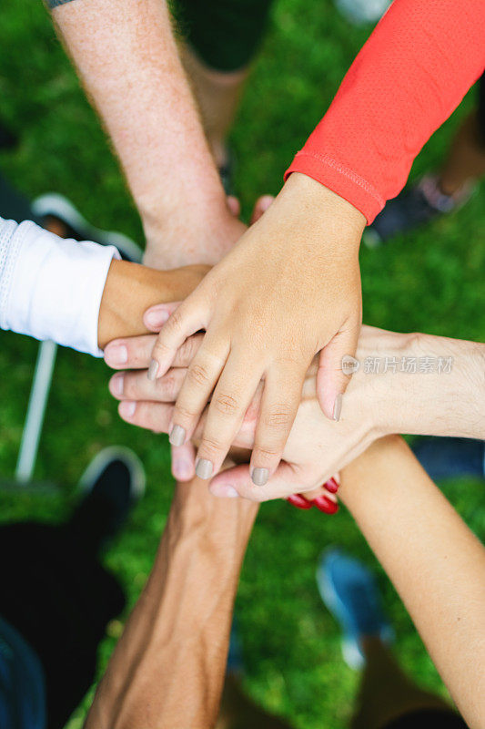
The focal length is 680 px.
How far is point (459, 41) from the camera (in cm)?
86.2
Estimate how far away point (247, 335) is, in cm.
86.4
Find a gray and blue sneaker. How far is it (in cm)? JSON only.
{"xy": [352, 602], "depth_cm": 145.1}
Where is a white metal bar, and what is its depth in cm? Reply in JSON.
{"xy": [35, 411], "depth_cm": 138.0}
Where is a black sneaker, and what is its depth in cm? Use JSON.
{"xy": [80, 225], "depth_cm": 136.1}
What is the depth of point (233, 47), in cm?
116.0
